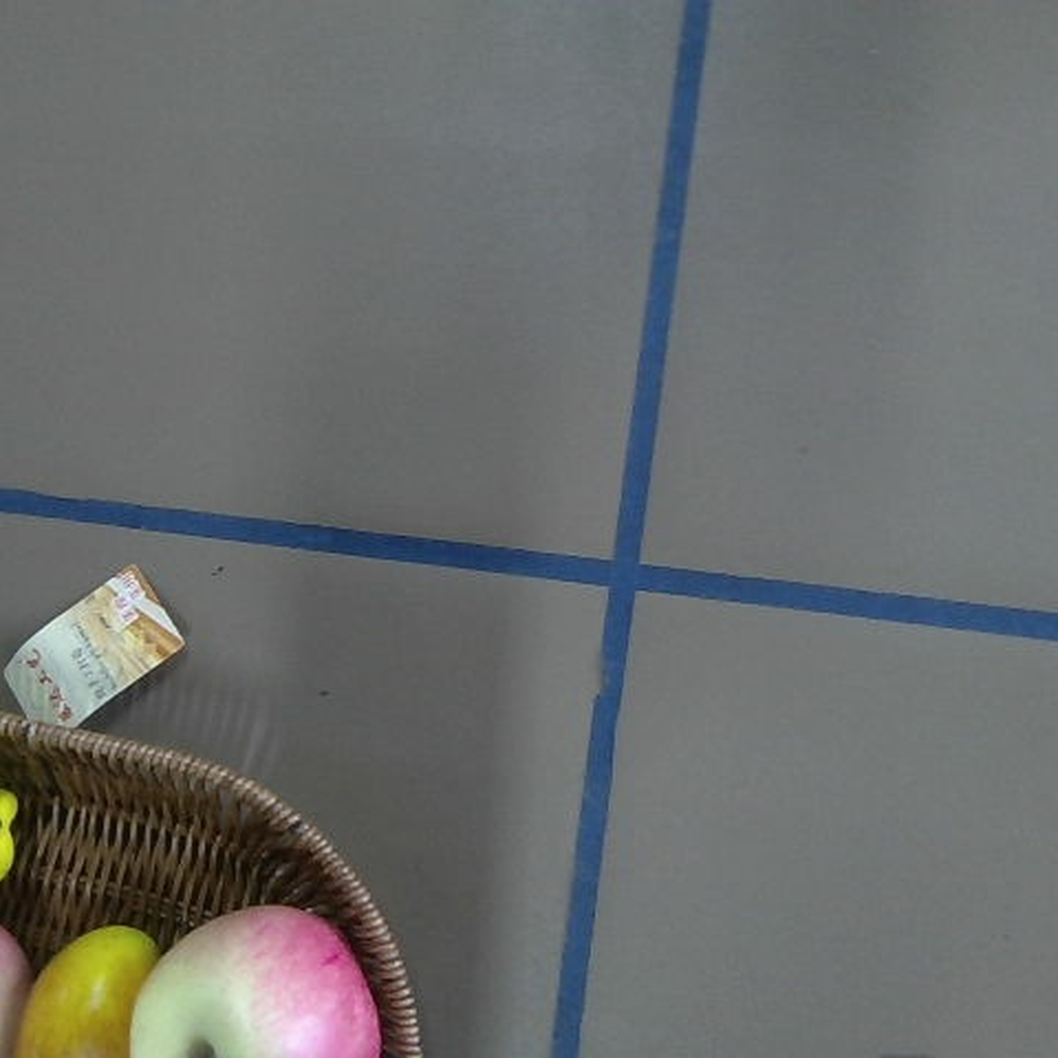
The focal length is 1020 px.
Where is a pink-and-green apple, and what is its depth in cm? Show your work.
Position in the image: (265, 981)
Edges: (146, 981), (364, 981)
Span in the image = 364 - 146 = 218 px
Physical span ≈ 7.0 cm
Distance from the camera = focal length · physical span / span in the image = 1020 · 7.0 / 218 = 32.8 cm
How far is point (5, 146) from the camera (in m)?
0.427
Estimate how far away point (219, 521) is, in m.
0.407
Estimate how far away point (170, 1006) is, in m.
0.319
